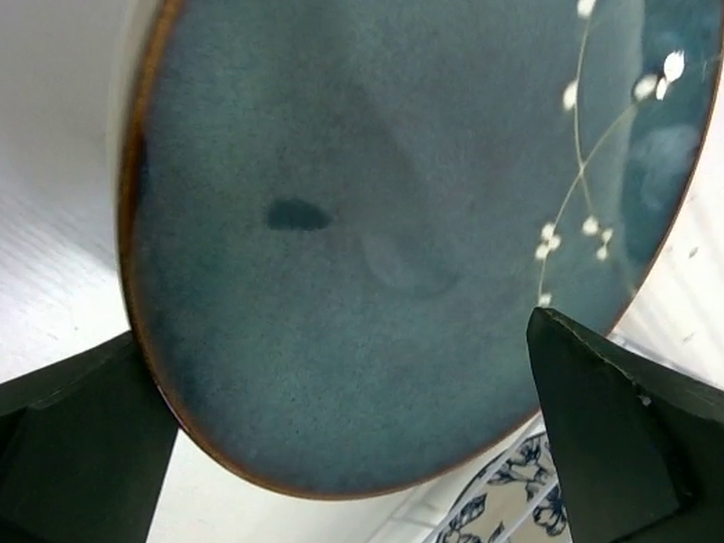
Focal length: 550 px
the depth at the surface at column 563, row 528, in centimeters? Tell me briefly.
That's 28.7 cm.
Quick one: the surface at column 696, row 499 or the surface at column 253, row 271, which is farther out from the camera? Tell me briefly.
the surface at column 253, row 271
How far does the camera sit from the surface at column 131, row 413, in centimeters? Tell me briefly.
Maybe 11.2 cm.
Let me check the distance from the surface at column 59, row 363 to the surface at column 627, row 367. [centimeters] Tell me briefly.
10.5 cm
